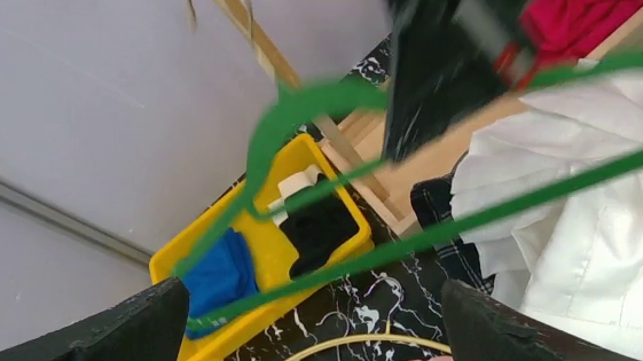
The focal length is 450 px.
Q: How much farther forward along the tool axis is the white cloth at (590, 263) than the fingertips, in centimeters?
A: That'd be 11.4 cm.
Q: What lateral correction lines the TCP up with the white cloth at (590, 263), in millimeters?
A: For the white cloth at (590, 263): 197 mm right.
